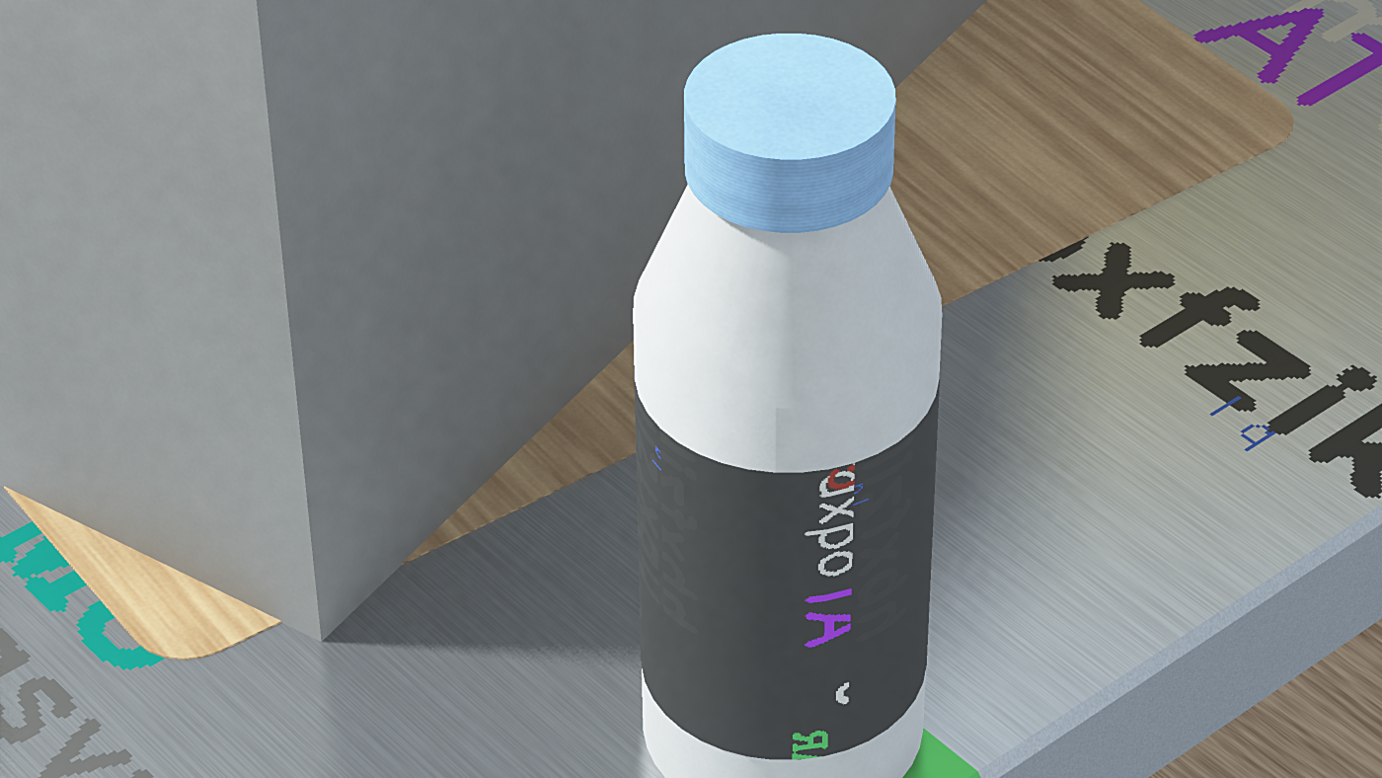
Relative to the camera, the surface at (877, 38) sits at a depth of 28.9 inches.
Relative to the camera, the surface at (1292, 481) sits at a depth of 26.1 inches.
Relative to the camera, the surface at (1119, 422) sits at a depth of 26.5 inches.
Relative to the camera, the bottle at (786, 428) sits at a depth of 21.5 inches.
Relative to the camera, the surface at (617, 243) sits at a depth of 26.5 inches.
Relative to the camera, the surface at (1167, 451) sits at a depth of 26.3 inches.
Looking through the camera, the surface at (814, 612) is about 22.5 inches away.
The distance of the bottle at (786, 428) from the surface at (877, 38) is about 8.0 inches.
